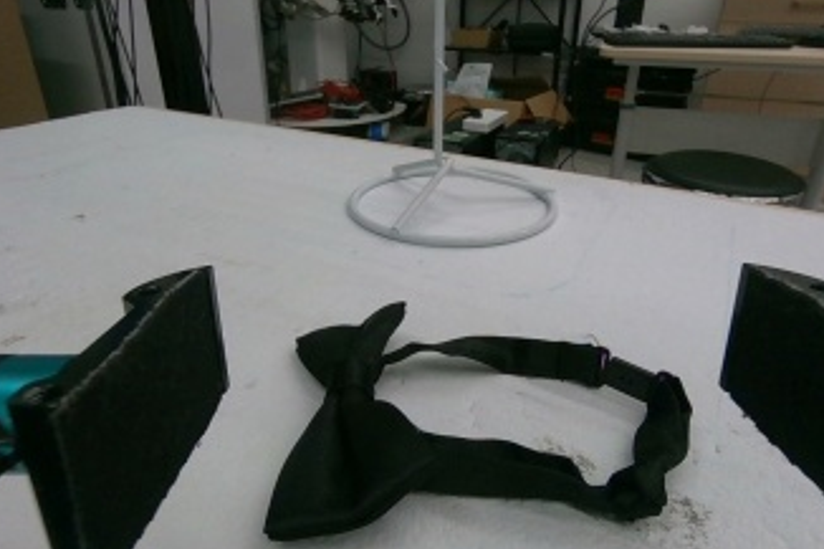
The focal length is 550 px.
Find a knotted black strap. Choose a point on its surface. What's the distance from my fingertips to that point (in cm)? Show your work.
Where the fingertips would meet: pixel (457, 299), depth ≈ 11.2 cm
Knotted black strap: pixel (365, 459), depth ≈ 15.0 cm
Forward = object depth - fingertip depth = 15.0 - 11.2 = 3.8 cm
Right of the fingertips ≈ -2.2 cm
Down from the fingertips ≈ 4.6 cm
Straight-line distance = √(forward² + right² + down²) = √(3.8² + (-2.2)² + 4.6²) = 6.4 cm
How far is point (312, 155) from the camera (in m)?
0.479
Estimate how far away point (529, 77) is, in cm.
298.0
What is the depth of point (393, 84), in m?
3.242
